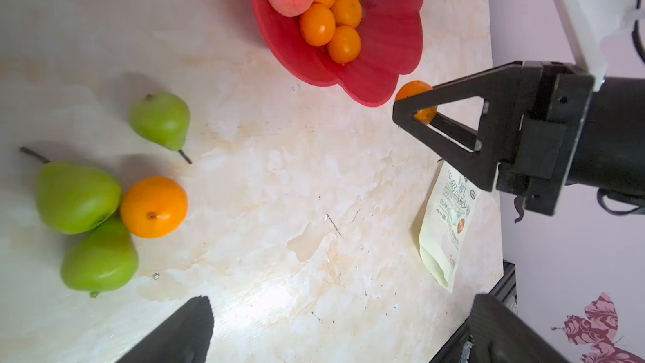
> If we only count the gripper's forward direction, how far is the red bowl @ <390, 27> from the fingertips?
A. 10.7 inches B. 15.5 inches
A
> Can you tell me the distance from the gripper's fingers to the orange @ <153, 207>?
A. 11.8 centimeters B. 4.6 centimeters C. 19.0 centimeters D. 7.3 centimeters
A
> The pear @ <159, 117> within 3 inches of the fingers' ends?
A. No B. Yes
A
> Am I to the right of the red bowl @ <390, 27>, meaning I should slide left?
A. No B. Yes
A
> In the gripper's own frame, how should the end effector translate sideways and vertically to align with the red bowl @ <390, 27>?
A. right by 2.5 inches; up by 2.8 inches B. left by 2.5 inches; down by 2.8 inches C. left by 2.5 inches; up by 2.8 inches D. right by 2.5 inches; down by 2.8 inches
A
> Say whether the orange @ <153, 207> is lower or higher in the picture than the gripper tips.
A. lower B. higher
B
